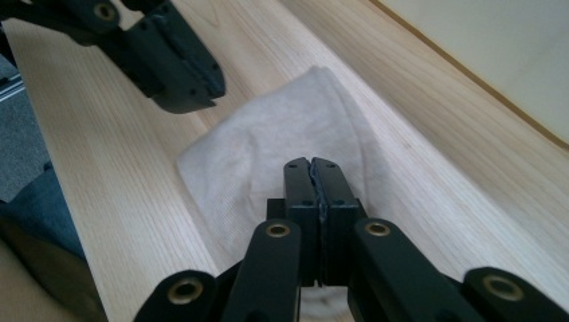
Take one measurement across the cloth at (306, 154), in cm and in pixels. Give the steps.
Physical size ≈ 9.6 cm
Endpoints: (195, 200), (371, 129)
Size in pixels = √((371 − 195)² + (200 − 129)²) = 190 px
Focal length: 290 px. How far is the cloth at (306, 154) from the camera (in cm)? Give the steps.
Distance = focal length × physical size / size in pixels = 290 × 9.6 / 190 = 14.7 cm
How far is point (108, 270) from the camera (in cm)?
13.6
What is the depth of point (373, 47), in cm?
17.1
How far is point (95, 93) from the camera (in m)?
0.18
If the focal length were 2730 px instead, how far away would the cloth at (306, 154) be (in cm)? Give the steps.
Distance = focal length × physical size / size in pixels = 2730 × 9.6 / 190 = 137.9 cm
